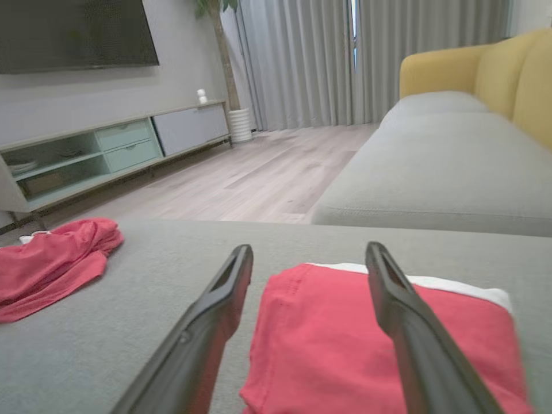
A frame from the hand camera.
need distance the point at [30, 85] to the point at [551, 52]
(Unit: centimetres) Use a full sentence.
The point at [551, 52] lies at a distance from the point at [30, 85] of about 267.9 cm.

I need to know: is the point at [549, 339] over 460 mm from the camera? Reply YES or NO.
NO

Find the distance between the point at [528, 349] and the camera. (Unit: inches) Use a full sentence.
Looking through the camera, the point at [528, 349] is about 7.4 in away.

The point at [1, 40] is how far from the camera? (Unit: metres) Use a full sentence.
The distance between the lens and the point at [1, 40] is 1.729 m.

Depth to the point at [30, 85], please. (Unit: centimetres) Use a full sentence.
The point at [30, 85] sits 193.3 cm from the camera.

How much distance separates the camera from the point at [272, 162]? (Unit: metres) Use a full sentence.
From the viewpoint of this photo, the point at [272, 162] is 2.402 m away.

